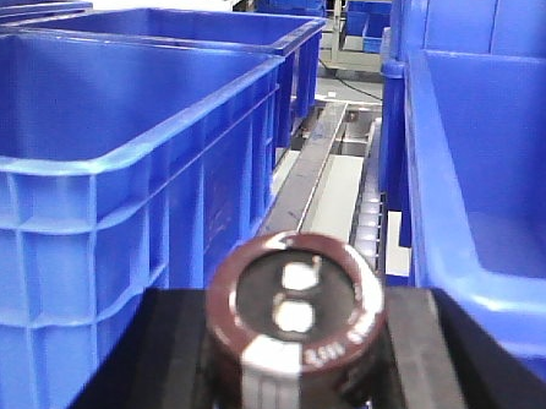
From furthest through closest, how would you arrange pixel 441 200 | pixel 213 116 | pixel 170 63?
pixel 170 63, pixel 213 116, pixel 441 200

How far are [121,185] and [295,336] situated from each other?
0.704ft

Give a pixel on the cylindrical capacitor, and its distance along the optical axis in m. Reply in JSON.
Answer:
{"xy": [293, 336], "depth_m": 0.092}

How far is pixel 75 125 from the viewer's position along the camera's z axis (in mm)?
699

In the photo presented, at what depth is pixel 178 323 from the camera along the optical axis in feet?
0.326

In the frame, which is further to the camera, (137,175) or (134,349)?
(137,175)

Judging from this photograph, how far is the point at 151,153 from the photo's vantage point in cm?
31.3

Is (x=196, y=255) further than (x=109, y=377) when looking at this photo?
Yes

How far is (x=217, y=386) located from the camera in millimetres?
96

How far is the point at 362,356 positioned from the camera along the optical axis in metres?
0.091

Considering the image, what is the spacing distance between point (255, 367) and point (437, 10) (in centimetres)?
57.5

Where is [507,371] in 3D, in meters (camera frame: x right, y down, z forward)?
(0.032, 0.023, 0.085)

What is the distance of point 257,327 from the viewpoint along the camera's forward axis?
93 mm

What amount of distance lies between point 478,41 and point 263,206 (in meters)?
0.270

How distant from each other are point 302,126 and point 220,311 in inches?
34.57

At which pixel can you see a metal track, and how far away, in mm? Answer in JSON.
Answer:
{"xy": [317, 156], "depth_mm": 834}

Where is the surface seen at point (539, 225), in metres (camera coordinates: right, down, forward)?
(0.271, 0.022, 0.617)

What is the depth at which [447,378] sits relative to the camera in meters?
0.090

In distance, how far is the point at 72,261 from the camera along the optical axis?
28.7 centimetres
